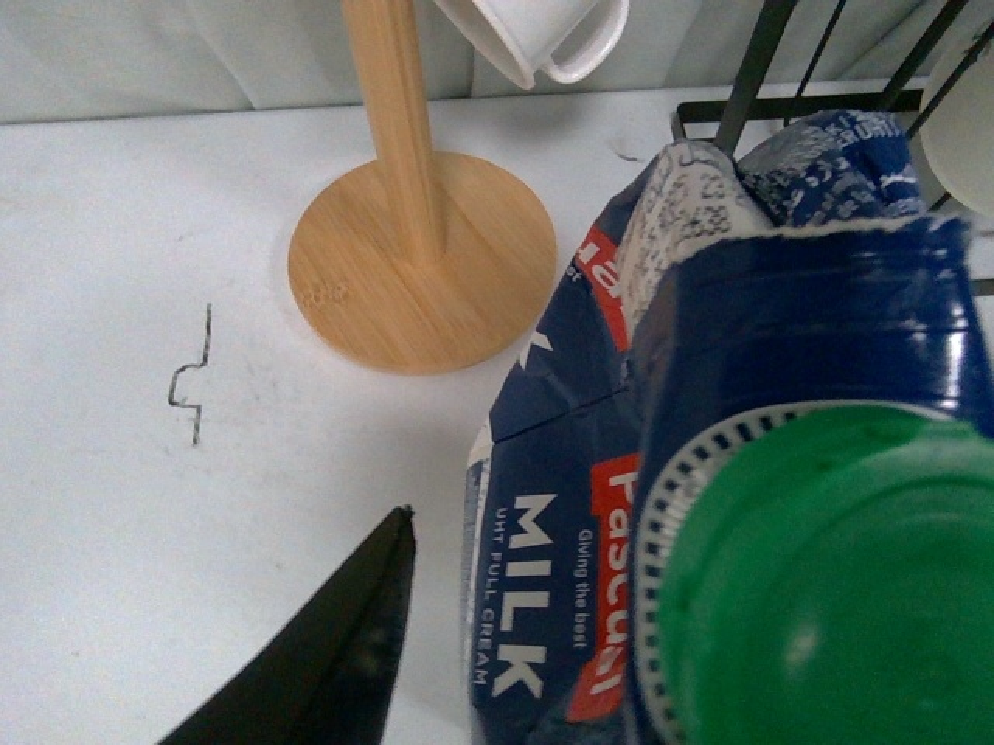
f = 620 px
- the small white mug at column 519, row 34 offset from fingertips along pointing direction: 0.139m
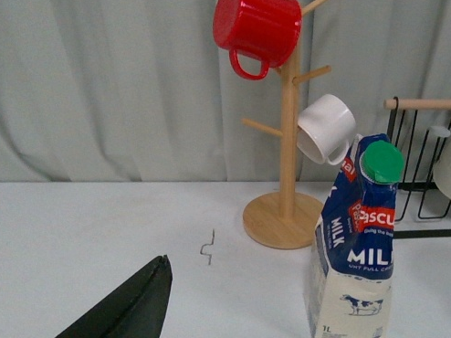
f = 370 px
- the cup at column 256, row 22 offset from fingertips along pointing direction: 0.303m
